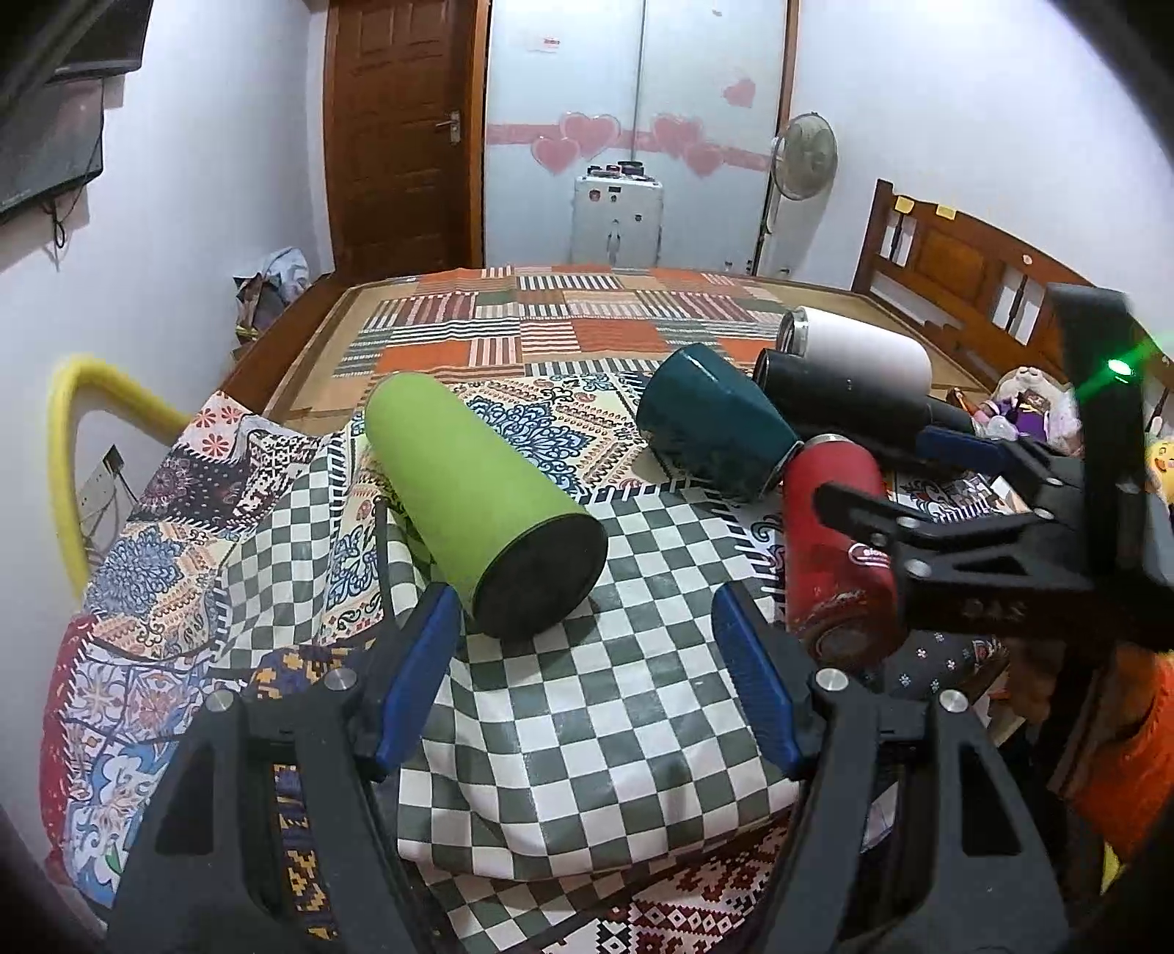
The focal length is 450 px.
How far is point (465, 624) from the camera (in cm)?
19.0
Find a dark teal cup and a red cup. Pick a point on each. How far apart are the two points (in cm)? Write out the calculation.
Dark teal cup: pixel (703, 415), depth: about 24.3 cm
Red cup: pixel (841, 594), depth: about 14.8 cm
Offset in the image plane: about 8.4 cm
Depth offset = 24.3 - 14.8 = 9.5 cm
Total distance = sqrt(offset in the image plane^2 + depth offset^2) = sqrt(8.4^2 + 9.5^2) = 12.7 cm
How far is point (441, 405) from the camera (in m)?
0.225
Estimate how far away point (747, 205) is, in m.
1.951
